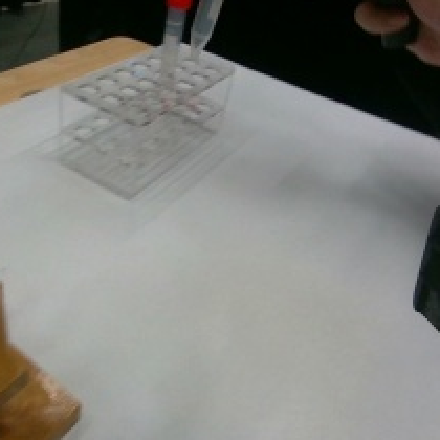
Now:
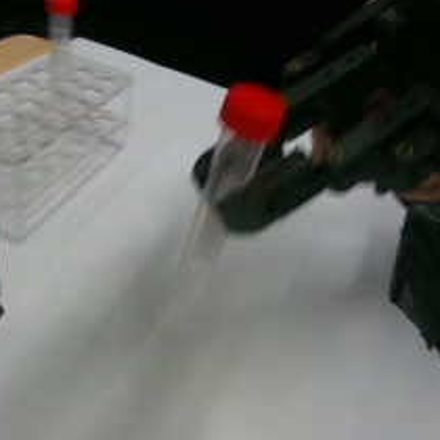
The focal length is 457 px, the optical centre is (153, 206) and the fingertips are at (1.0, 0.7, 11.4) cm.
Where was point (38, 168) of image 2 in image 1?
[150, 138]
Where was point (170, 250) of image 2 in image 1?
[259, 220]
